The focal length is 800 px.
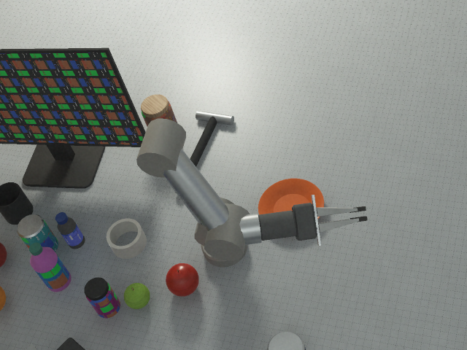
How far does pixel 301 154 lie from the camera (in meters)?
2.157

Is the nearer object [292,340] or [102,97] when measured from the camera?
[292,340]

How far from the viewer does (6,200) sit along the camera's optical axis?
2.229 m

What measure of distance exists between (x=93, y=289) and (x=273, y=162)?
59.9 cm

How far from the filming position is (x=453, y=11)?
2.373 meters

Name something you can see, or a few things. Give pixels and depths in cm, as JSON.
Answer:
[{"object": "monitor", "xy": [65, 111], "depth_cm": 209.7}, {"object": "bottle", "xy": [69, 230], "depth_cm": 205.3}]

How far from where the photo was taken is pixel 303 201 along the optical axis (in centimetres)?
205.6

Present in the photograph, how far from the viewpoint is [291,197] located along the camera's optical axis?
2.072m

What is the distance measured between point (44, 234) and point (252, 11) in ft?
3.299

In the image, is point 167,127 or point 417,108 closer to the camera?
point 167,127

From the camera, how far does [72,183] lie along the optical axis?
2244 millimetres

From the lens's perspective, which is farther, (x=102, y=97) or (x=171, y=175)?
(x=102, y=97)

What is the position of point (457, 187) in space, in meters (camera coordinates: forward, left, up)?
(1.993, -0.562, -0.032)

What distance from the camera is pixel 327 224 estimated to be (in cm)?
175.4

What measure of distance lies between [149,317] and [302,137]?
0.649 metres

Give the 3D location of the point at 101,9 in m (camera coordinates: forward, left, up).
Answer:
(2.714, 0.451, 0.566)

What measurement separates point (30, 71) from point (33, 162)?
0.411m

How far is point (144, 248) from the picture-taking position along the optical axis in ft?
6.792
